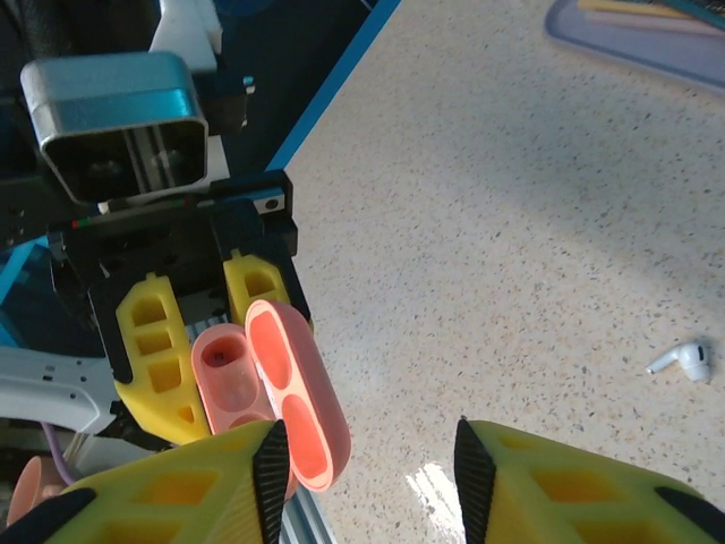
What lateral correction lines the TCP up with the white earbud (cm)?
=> right by 18.9 cm
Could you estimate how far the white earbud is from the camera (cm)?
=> approx. 25.6 cm
